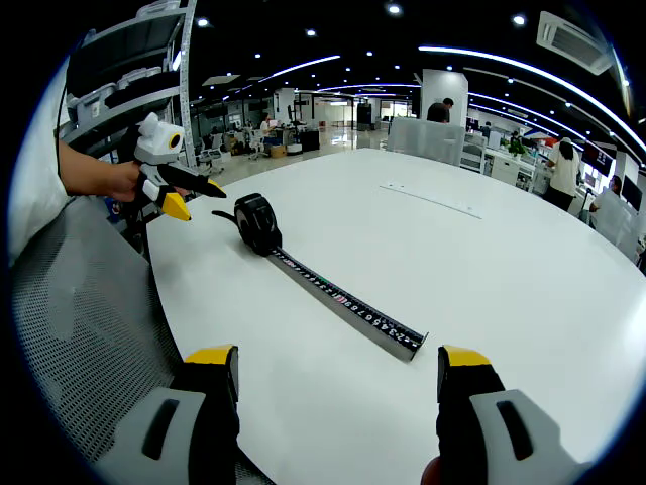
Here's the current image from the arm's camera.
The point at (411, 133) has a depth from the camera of 103.2 cm.
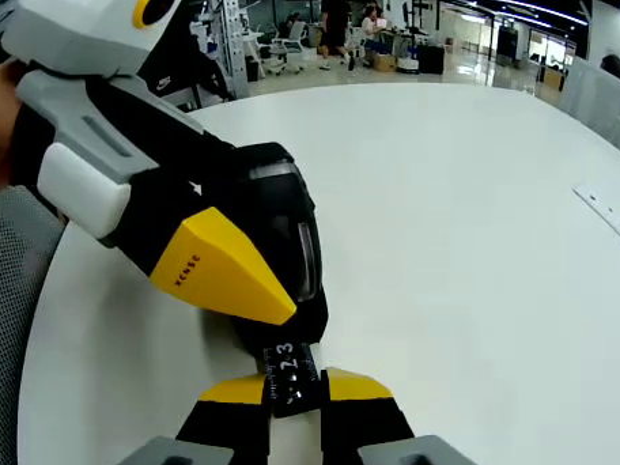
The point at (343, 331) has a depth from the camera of 14.7 cm.
